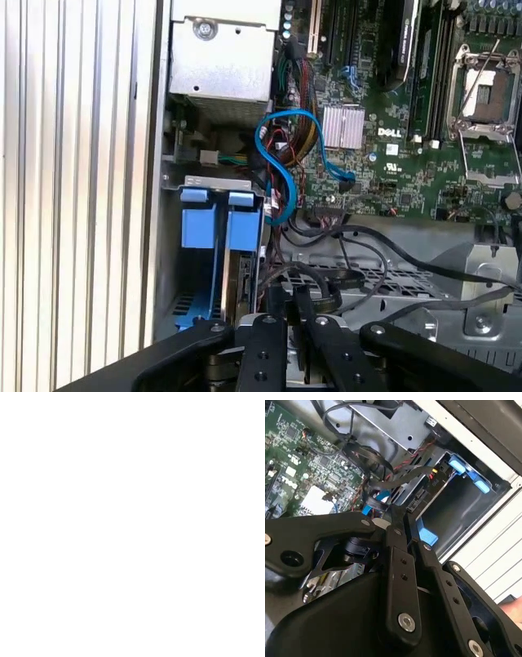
<question>Between the disk @ x=237, y=281 and the surface at x=335, y=165, how far is it? In inches, please. Roughly is fine.</question>
<answer>7 inches</answer>
<question>Work out which of the disk @ x=237, y=281 and the surface at x=229, y=20 is closer to the camera.</question>
<answer>the surface at x=229, y=20</answer>
<question>Give me the direct distance from the surface at x=229, y=20 to the surface at x=164, y=380. In inches, please. Roughly is fine.</question>
<answer>8 inches</answer>
